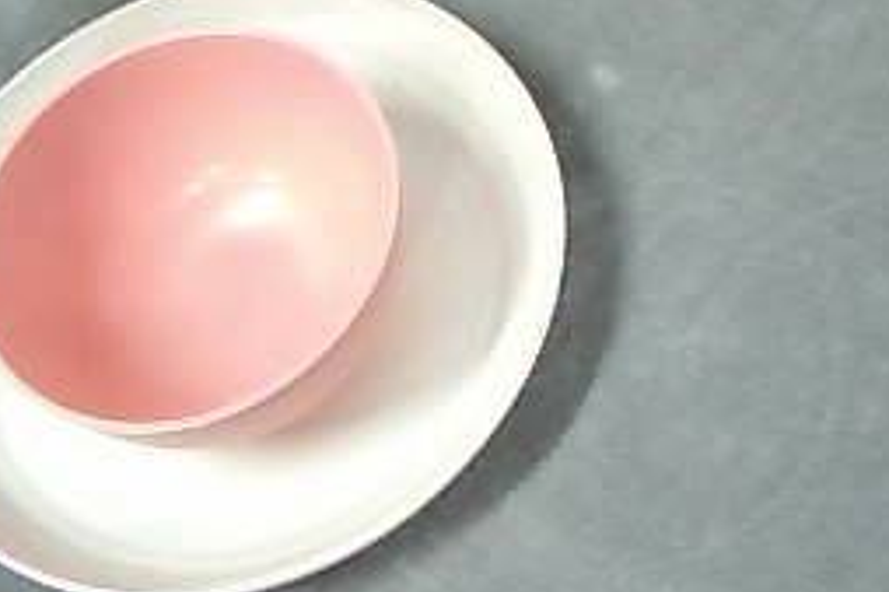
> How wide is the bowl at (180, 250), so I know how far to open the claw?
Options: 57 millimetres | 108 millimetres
108 millimetres
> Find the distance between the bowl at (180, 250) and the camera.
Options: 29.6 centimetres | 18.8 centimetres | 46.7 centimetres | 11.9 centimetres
46.7 centimetres
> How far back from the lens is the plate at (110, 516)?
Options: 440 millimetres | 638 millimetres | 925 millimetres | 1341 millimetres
440 millimetres
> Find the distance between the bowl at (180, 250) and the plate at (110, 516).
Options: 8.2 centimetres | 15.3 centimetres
8.2 centimetres
